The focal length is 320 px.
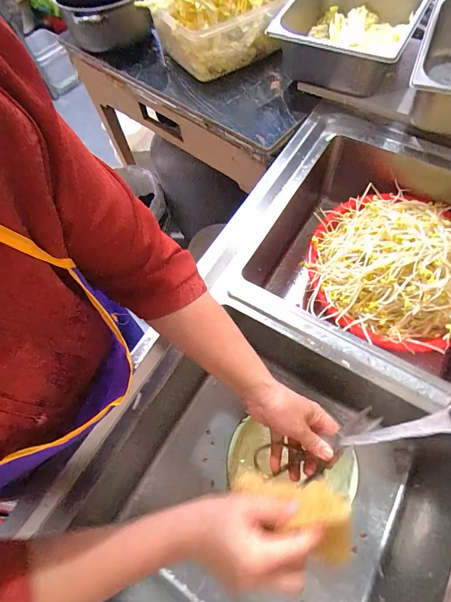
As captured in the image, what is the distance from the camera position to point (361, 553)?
511 mm

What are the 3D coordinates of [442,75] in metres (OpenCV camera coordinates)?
(0.475, -0.491, 0.663)

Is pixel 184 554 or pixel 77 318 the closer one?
pixel 77 318

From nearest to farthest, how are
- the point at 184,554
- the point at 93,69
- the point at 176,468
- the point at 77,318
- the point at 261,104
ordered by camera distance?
1. the point at 77,318
2. the point at 184,554
3. the point at 176,468
4. the point at 261,104
5. the point at 93,69

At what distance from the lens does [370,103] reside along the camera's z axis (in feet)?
2.184

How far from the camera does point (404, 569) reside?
488 millimetres

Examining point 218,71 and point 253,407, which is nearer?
point 253,407

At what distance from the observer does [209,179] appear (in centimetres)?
118.7

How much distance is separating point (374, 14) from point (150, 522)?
1102mm

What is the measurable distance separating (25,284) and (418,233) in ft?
1.925

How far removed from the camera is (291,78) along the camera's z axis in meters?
0.736

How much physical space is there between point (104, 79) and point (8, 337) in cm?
101.2

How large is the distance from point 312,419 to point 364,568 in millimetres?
323

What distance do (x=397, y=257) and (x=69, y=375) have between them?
52.5cm

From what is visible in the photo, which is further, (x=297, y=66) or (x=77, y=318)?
(x=297, y=66)

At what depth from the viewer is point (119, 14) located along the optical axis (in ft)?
2.639

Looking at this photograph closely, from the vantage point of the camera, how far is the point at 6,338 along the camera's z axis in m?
0.227

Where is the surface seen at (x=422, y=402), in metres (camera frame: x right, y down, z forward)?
(0.271, 0.139, 0.423)

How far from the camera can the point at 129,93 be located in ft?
3.087

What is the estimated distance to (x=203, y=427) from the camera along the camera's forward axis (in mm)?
626

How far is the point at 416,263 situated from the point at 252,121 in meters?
0.472

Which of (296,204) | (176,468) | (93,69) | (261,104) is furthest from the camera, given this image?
(93,69)

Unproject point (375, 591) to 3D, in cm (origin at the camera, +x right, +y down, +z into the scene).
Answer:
(23.4, 45.1, 48.5)
